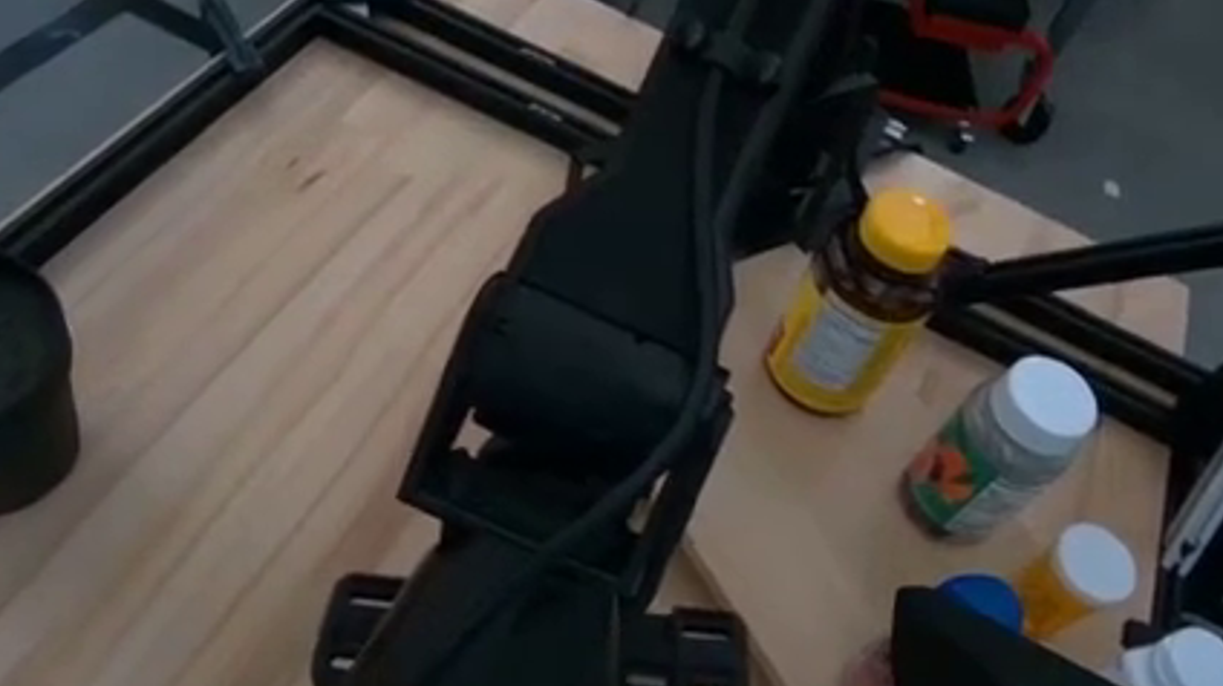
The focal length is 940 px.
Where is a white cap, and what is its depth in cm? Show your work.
Location: (1039, 396)
Endpoints: (1008, 370), (1081, 443)
Apparent span = sqrt((1081 - 1008)**2 + (443 - 370)**2) = 103 px
Actual span ~ 5.1 cm
Distance from the camera = focal length * actual span / apparent span = 940 * 5.1 / 103 = 46.5 cm
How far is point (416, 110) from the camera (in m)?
0.695
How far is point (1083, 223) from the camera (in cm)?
220.1
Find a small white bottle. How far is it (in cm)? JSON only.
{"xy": [1181, 670], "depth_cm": 44.3}
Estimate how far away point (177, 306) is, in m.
0.562
